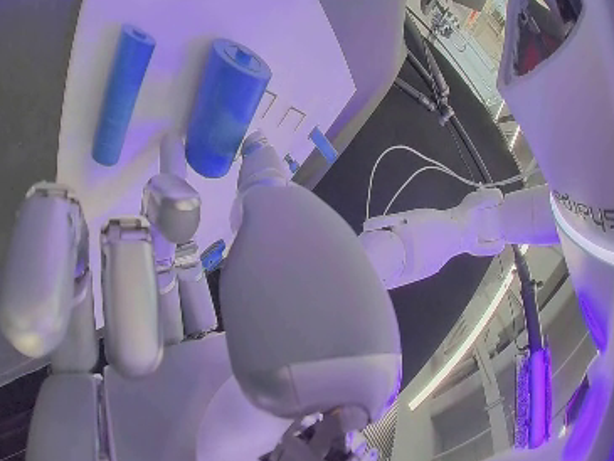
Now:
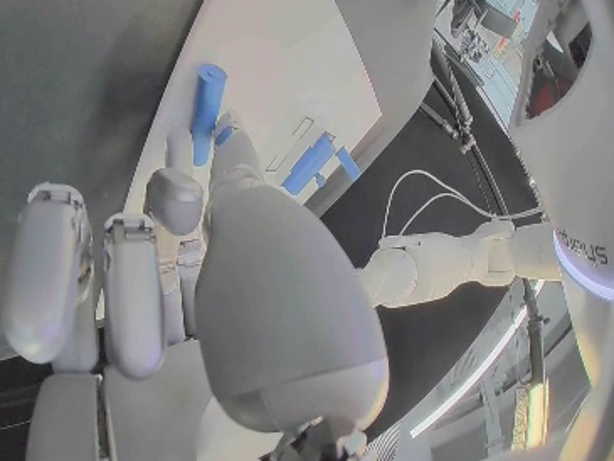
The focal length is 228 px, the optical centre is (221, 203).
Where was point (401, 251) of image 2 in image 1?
[386, 231]
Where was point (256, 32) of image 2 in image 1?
out of view
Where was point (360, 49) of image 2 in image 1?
[328, 12]
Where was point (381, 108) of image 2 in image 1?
[355, 82]
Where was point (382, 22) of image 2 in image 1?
out of view
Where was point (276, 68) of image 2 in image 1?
[221, 33]
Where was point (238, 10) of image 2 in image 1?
out of view
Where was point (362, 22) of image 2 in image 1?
out of view
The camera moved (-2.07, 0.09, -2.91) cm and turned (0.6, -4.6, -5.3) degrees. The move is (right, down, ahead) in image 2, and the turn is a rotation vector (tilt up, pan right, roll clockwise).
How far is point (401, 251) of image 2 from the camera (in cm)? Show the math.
Match in image 1: (386, 231)
Lens distortion: too large to triangulate
Depth ≈ 35.0 cm
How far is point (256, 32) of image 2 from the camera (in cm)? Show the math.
Match in image 1: out of view, so can't triangulate
Depth ≈ 10.9 cm
